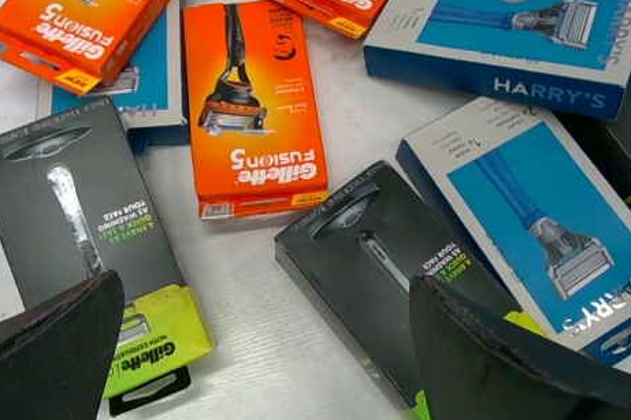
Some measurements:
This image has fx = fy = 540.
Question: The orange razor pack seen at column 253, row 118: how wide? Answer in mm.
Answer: 99 mm

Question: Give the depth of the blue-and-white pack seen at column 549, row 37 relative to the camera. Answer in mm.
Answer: 379 mm

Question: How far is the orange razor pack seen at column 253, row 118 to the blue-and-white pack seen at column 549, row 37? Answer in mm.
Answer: 222 mm

